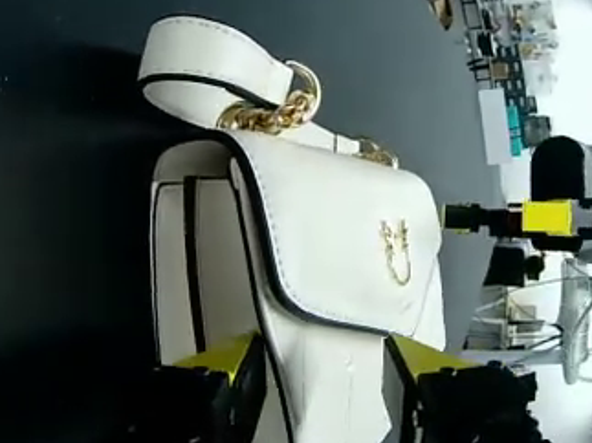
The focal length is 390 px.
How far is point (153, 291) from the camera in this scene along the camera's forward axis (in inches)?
5.06

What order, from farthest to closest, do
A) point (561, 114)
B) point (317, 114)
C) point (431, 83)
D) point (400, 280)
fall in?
point (561, 114)
point (431, 83)
point (317, 114)
point (400, 280)

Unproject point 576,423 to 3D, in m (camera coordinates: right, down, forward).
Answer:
(4.135, 3.162, 4.119)

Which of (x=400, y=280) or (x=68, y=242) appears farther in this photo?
(x=400, y=280)

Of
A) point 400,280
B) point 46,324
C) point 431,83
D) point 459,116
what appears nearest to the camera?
point 46,324

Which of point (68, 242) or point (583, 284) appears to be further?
point (583, 284)

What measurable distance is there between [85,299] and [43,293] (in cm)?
1.5

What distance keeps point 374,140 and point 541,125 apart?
16.466ft

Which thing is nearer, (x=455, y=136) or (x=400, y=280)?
(x=400, y=280)

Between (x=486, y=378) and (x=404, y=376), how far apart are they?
2.3cm

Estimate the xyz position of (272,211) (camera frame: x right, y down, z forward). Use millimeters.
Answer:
(-7, -3, 115)

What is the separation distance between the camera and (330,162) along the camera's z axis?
15.4cm

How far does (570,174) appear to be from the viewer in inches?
12.15

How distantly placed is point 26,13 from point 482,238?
1172 mm

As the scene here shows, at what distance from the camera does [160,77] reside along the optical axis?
10.3cm

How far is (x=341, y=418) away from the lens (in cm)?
13.0

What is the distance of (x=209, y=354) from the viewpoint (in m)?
0.102

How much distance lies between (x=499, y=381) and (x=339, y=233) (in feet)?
0.260

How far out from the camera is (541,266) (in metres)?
3.756

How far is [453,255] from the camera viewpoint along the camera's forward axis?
62.3cm

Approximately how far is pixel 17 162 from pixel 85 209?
2.8 cm

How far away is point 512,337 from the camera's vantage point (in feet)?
14.808

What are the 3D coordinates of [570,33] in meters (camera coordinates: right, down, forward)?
(3.708, -2.528, 3.830)
